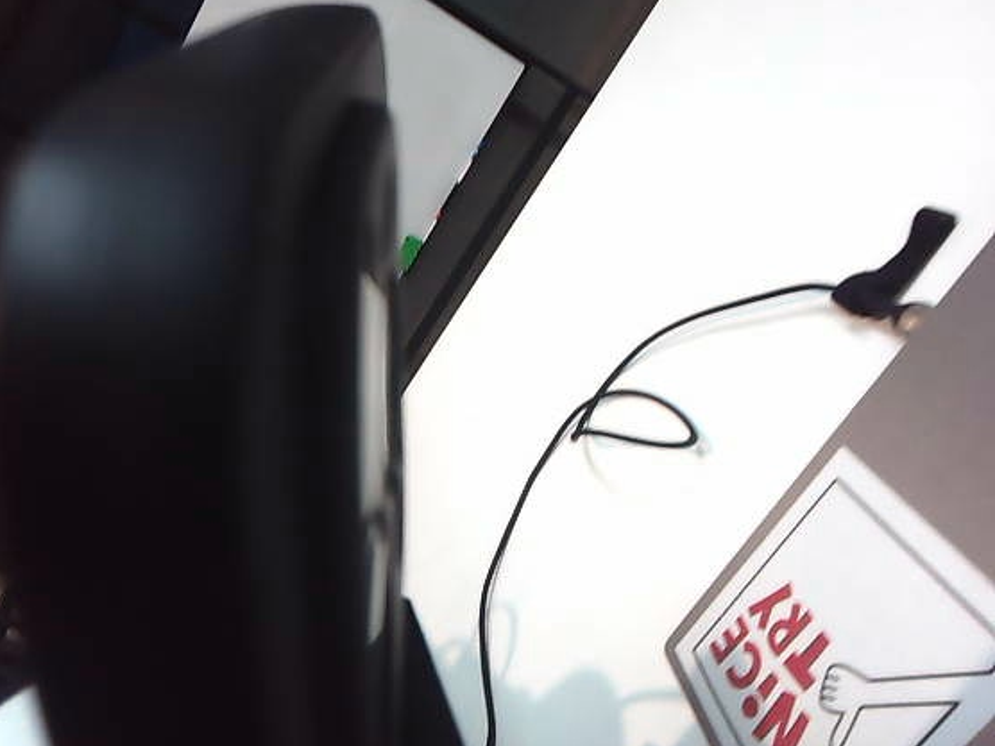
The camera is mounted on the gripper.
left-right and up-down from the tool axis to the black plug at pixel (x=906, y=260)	Right 7.0 inches; down 2.2 inches
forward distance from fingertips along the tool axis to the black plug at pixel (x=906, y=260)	8.2 inches
